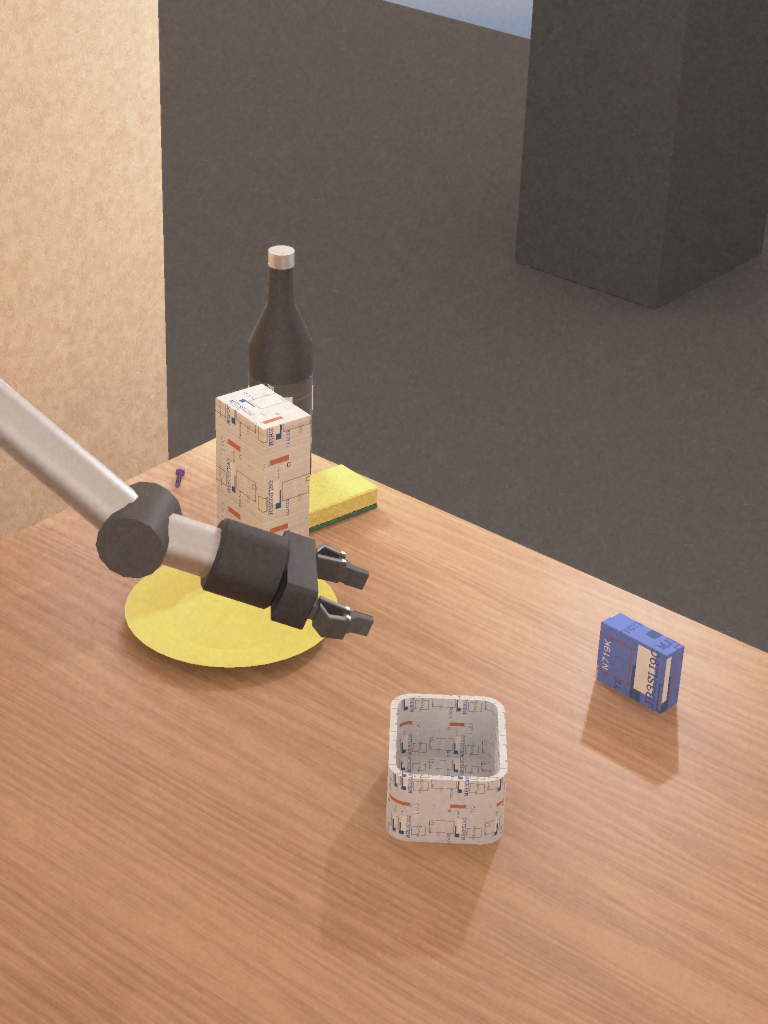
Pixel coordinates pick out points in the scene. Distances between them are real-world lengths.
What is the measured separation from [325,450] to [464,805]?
268.7 centimetres

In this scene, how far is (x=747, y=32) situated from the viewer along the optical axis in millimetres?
5059

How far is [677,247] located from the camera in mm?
5166

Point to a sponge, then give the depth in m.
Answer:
[338,497], 2.330 m

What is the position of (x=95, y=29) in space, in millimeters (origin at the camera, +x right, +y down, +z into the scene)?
(-336, -562, 2326)

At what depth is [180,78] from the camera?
6.743 metres

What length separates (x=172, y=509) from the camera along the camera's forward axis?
181.6 centimetres

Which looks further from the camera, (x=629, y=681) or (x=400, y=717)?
(x=629, y=681)

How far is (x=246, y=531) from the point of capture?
1.816 metres

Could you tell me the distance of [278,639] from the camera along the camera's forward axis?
6.916ft

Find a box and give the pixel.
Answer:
[639,662]

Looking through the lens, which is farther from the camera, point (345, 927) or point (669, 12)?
point (669, 12)

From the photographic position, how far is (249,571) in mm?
1803

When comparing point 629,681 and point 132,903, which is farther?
point 629,681

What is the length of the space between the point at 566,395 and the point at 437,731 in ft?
9.454

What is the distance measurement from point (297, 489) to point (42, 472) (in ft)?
1.646

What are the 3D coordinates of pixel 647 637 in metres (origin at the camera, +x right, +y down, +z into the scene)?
(0.266, 0.126, 2.014)

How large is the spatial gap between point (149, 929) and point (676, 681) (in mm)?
611

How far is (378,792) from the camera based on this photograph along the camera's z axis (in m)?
1.896
